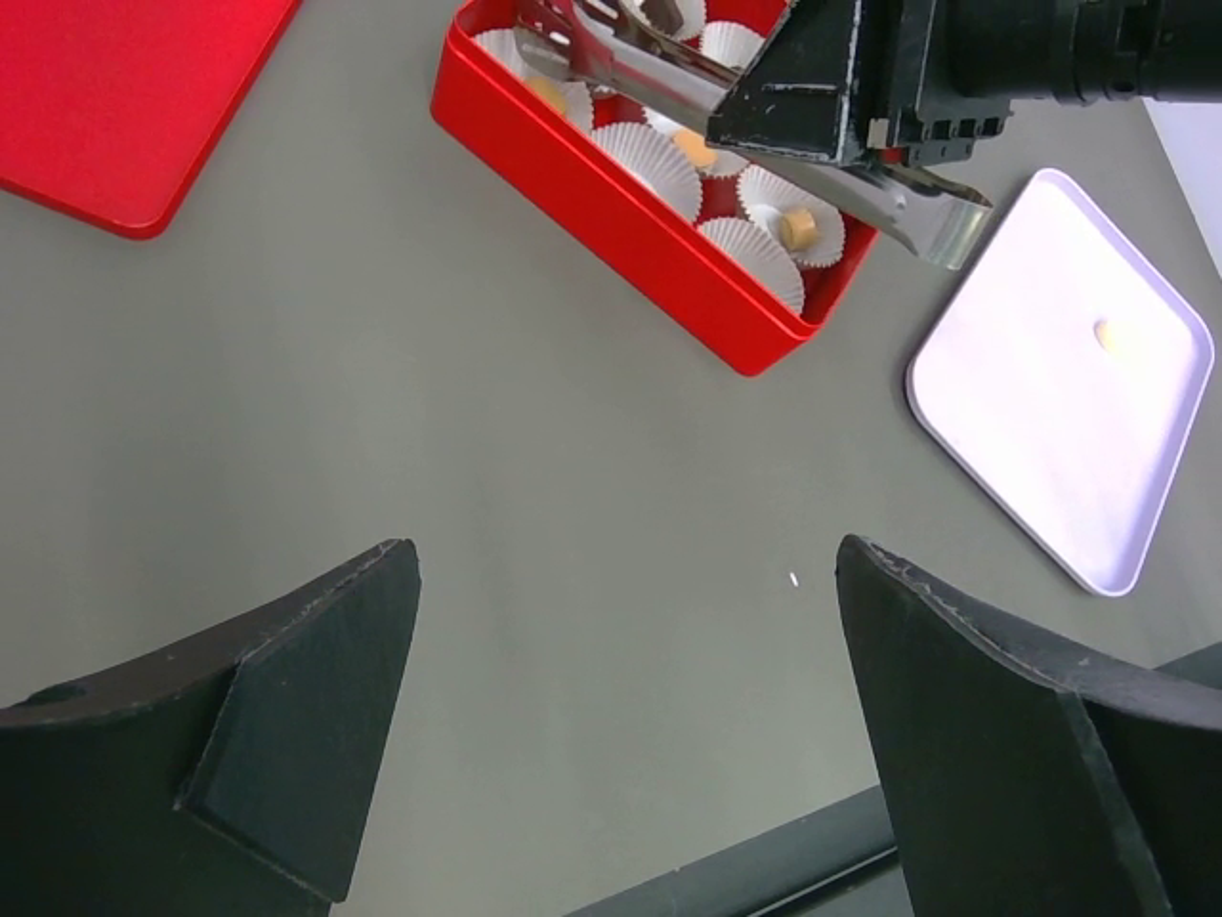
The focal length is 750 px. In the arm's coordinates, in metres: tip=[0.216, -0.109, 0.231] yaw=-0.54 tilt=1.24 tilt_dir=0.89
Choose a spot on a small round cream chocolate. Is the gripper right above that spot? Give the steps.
Small round cream chocolate: pixel (799, 230)
Where the gripper would land: (451, 651)
Gap right in the image ≈ 0.192 m
Gap up in the image ≈ 0.262 m
Image right, in the arm's axes = (cos(yaw), sin(yaw)) = (cos(-0.54), sin(-0.54)) = (0.858, -0.514)
Image up, in the arm's axes = (-sin(yaw), cos(yaw)) = (0.514, 0.858)
Move = gap right * image right + gap up * image up = 0.192 * (0.858, -0.514) + 0.262 * (0.514, 0.858) = (0.299, 0.126) m
New position = tip + move = (0.216, -0.109) + (0.299, 0.126) = (0.515, 0.017) m
Distance to move = sqrt(0.299^2 + 0.126^2) = 0.324 m
Lined up (within 0.02 m)? 0.324 >= 0.02, so no
